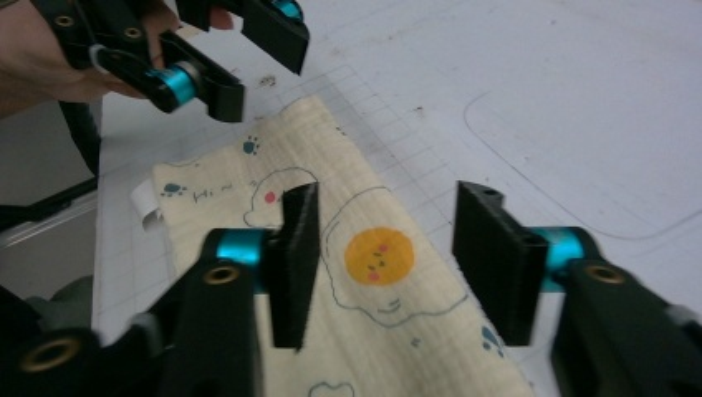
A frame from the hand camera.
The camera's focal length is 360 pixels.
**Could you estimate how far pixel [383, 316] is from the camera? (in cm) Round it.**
Pixel [383, 316] sits about 18 centimetres away.

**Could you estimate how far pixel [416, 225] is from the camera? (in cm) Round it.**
Pixel [416, 225] sits about 21 centimetres away.

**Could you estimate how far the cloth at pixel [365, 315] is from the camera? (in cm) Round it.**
The cloth at pixel [365, 315] sits about 18 centimetres away.

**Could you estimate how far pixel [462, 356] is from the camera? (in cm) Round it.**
Pixel [462, 356] sits about 16 centimetres away.

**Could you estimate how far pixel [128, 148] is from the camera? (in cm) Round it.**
Pixel [128, 148] sits about 33 centimetres away.

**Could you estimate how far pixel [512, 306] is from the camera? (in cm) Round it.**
Pixel [512, 306] sits about 7 centimetres away.

